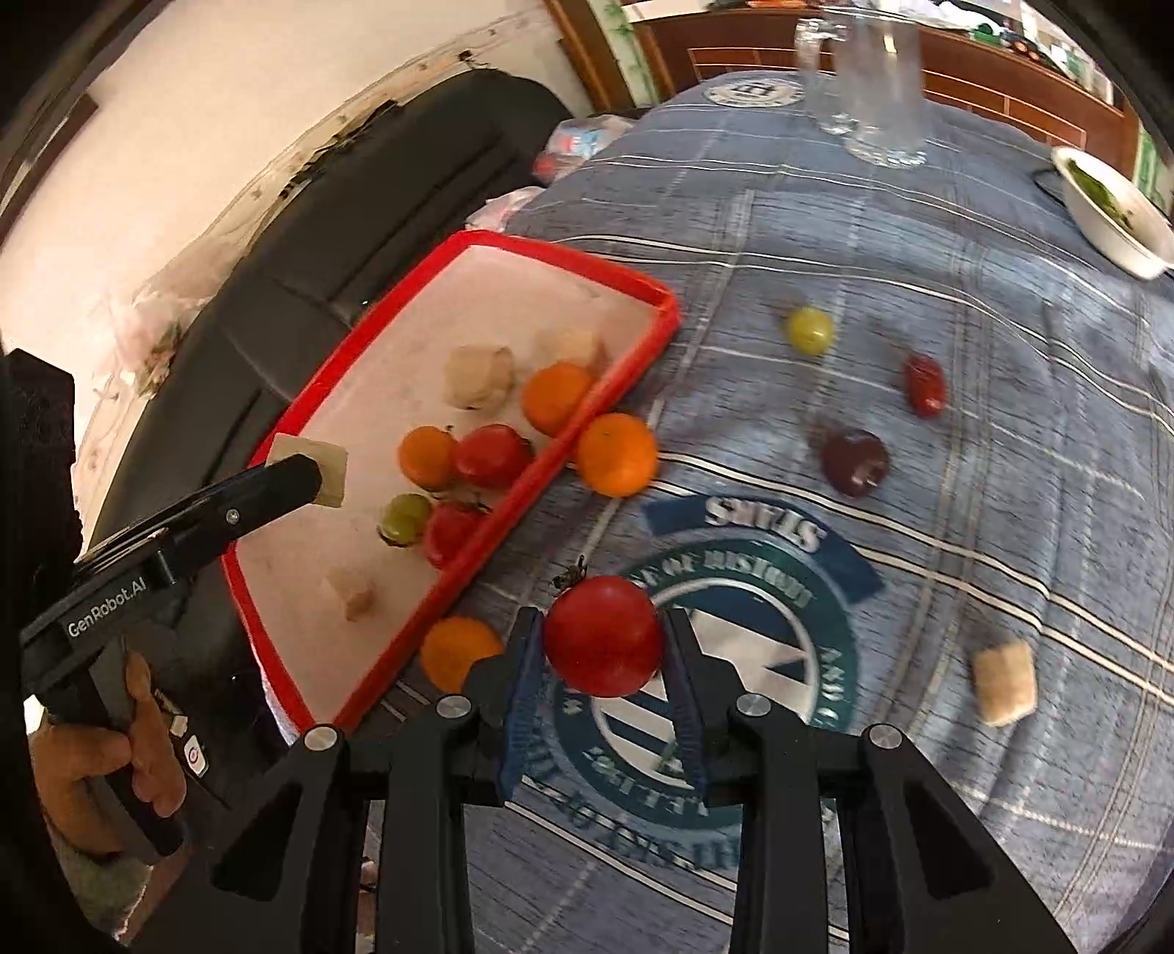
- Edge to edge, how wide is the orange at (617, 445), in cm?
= 3.4
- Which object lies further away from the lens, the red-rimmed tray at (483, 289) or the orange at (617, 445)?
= red-rimmed tray
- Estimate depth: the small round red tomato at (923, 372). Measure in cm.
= 15.8
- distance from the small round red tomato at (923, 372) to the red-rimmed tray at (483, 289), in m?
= 0.278
